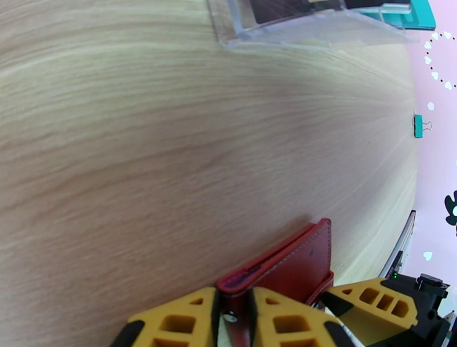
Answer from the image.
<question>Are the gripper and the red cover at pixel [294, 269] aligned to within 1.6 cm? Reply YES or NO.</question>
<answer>NO.</answer>
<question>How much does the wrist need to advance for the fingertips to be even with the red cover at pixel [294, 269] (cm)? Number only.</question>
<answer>1.8</answer>
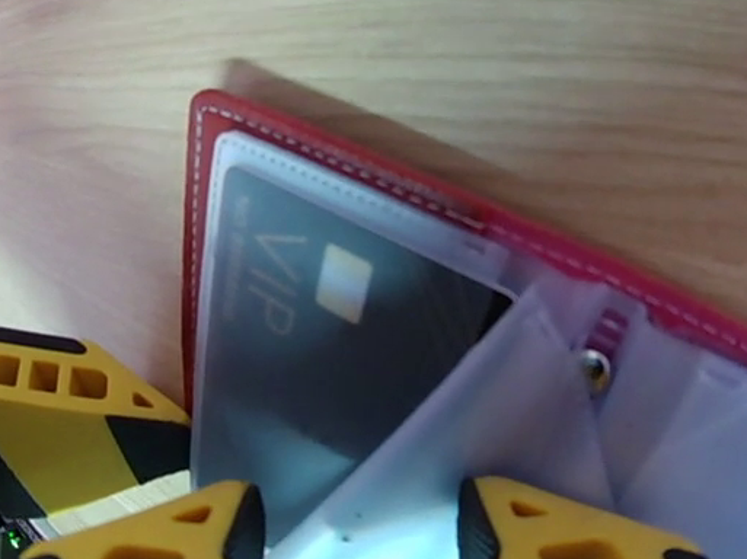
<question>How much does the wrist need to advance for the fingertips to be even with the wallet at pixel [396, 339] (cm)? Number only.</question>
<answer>1.3</answer>
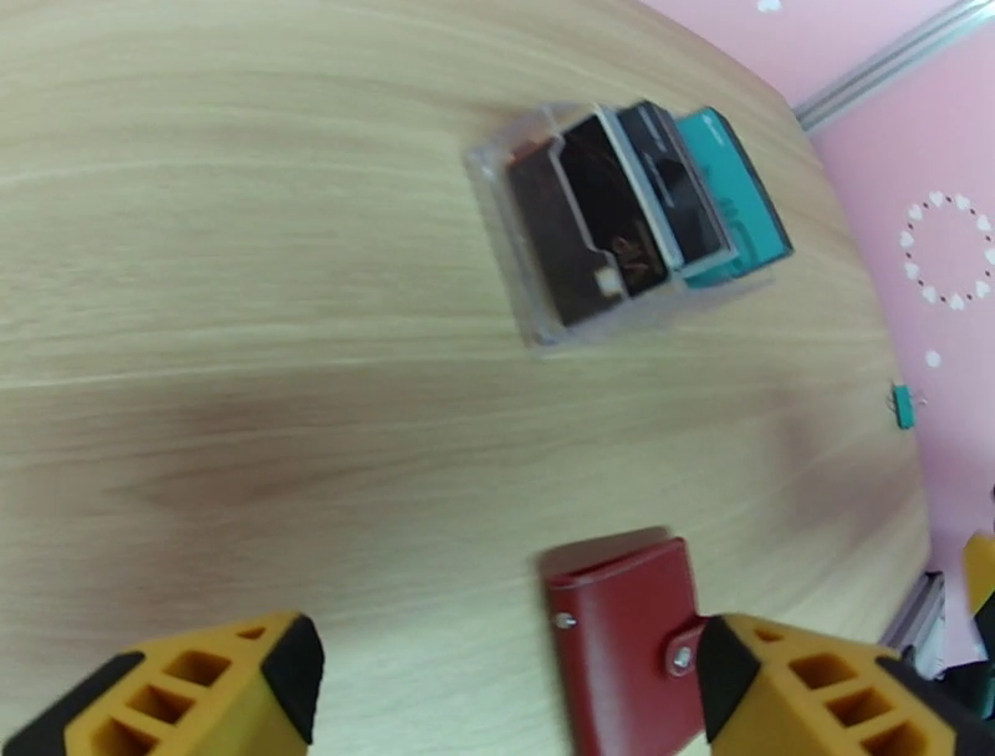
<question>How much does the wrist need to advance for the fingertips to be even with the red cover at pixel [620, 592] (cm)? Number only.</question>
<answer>7.4</answer>
